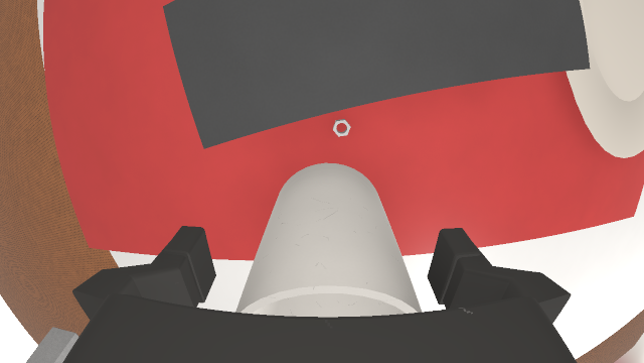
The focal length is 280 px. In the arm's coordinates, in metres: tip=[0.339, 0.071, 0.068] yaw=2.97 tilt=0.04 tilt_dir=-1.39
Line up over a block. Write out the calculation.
Block: at (354, 53)
Spot straight below the gripper: (324, 174)
Offset right in the image: about 0.010 m
Offset up in the image: about 0.070 m
Image right, in the arm's axes = (cos(yaw), sin(yaw)) = (cos(2.97), sin(2.97)) = (-0.985, 0.171)
Image up, in the arm's axes = (-sin(yaw), cos(yaw)) = (-0.171, -0.985)
Move = offset right * image right + offset up * image up = 0.010 * (-0.985, 0.171) + 0.070 * (-0.171, -0.985) = (-0.022, -0.067) m
Goal = tip + move = (0.339, 0.071) + (-0.022, -0.067) = (0.317, 0.004) m
Distance to move = sqrt((-0.022)^2 + (-0.067)^2) = 0.071 m
Already lined up (within 0.02 m)? 0.071 >= 0.02, so no
